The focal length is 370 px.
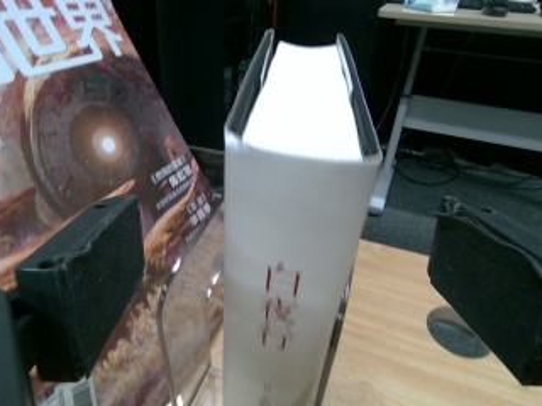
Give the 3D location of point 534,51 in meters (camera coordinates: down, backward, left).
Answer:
(-0.573, -1.419, -0.993)

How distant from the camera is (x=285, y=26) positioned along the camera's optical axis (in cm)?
172.4

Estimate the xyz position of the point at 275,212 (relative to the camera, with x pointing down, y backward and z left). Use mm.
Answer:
(2, -93, -1)

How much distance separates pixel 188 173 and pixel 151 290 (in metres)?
0.09

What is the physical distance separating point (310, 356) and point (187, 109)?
136.3cm

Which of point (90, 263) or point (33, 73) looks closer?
point (90, 263)

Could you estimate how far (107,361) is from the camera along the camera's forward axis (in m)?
0.21

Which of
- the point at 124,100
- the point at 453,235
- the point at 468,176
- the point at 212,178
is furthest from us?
the point at 468,176

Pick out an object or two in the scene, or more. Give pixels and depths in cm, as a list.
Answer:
- white book (297, 254): 9.9 cm

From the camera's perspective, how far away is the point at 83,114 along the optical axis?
0.696 ft

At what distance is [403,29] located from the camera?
4.981ft

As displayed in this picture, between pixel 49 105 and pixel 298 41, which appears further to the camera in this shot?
pixel 298 41

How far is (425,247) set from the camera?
1.36 m

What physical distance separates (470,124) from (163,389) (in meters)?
1.69

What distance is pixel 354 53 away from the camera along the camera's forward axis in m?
1.39

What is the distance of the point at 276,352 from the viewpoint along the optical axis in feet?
0.40

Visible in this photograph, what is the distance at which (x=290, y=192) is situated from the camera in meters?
0.09

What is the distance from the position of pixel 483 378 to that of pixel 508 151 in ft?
6.15
